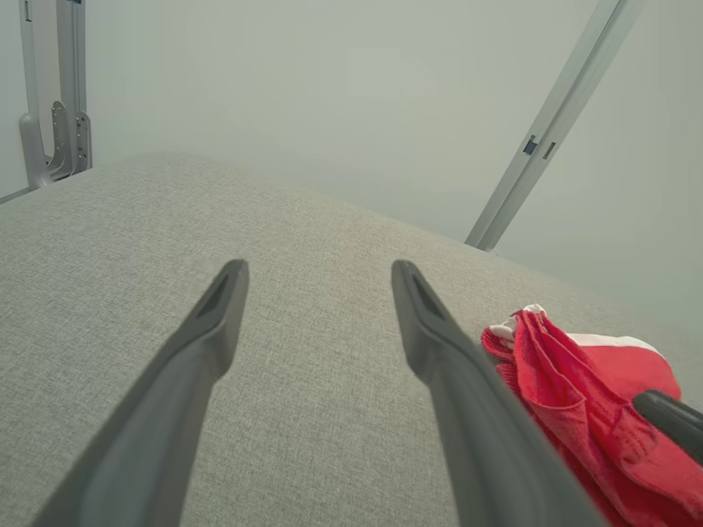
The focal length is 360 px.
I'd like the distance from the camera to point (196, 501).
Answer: 16.8 centimetres.
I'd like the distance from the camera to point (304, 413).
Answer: 21.9 centimetres.
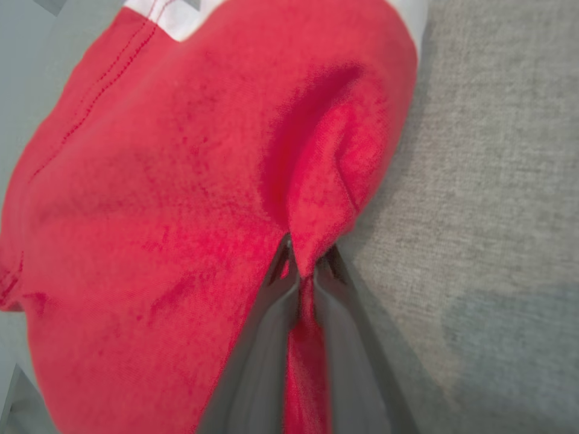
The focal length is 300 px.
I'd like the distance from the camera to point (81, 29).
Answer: 29.2 centimetres.
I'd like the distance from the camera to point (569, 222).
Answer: 7.4 centimetres.
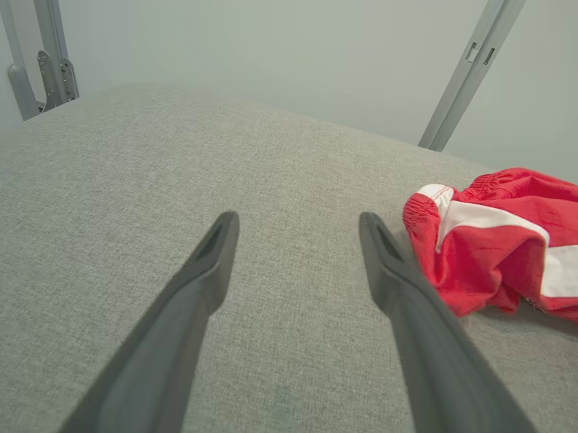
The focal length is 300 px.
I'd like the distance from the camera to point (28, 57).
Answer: 71.3 centimetres.
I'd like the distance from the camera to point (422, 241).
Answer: 20.4 centimetres.
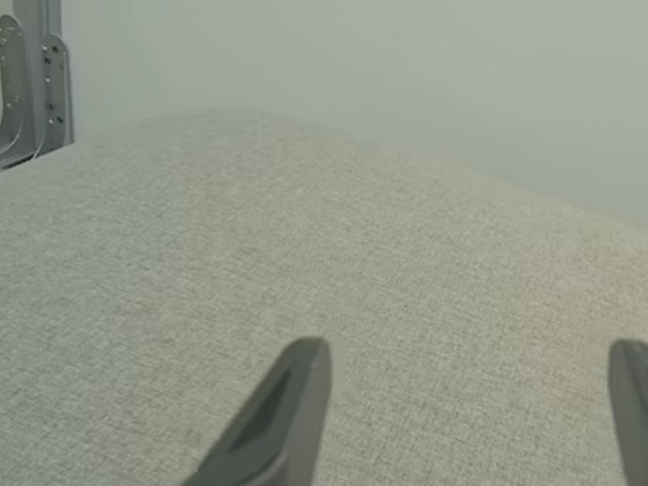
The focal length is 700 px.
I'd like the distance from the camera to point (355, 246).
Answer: 37.1 centimetres.
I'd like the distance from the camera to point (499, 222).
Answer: 42.3 centimetres.
